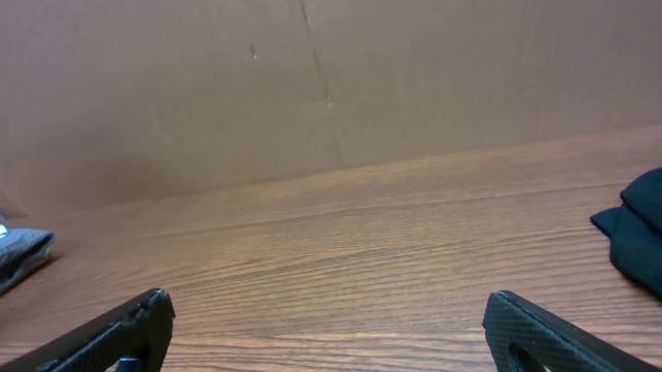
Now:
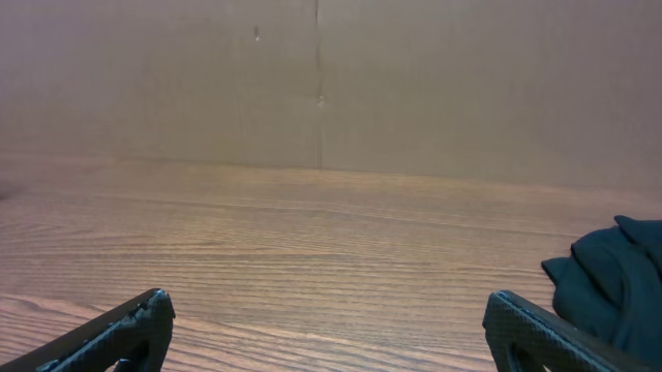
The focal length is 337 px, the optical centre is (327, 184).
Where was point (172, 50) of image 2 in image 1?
[180, 87]
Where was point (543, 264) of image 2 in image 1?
[592, 219]
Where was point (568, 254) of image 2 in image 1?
[619, 203]
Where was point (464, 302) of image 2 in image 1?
[512, 274]
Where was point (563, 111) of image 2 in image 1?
[584, 52]
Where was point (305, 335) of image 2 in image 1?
[354, 335]
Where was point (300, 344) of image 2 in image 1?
[350, 345]
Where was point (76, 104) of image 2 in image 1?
[108, 157]
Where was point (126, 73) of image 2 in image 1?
[145, 119]
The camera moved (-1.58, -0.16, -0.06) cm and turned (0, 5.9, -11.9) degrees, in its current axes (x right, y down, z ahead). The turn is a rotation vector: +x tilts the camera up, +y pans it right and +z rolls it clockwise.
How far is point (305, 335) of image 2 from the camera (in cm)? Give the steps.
Match in image 1: (354, 335)
Lens distortion: small
Without the rotation = (354, 335) rotated by (0, -5.9, 11.9) degrees = (288, 334)
Shift in x = 288 - 305 = -17 px
Pixels from centre = 288 - 327 = -39 px
Depth = (focal length * move right - pixels from centre * move ahead) / shift = (337 * (-1.58) - (-39) * (-0.06)) / (-17) = (-532.46 - 2.34) / (-17) = -534.8 / (-17) = 31.5 cm
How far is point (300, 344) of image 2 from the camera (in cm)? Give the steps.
Match in image 1: (350, 345)
Lens distortion: small
Without the rotation = (350, 345) rotated by (0, -5.9, 11.9) degrees = (282, 343)
Shift in x = 282 - 300 = -18 px
Pixels from centre = 282 - 327 = -45 px
Depth = (focal length * move right - pixels from centre * move ahead) / shift = (337 * (-1.58) - (-45) * (-0.06)) / (-18) = (-532.46 - 2.7) / (-18) = -535.16 / (-18) = 29.7 cm
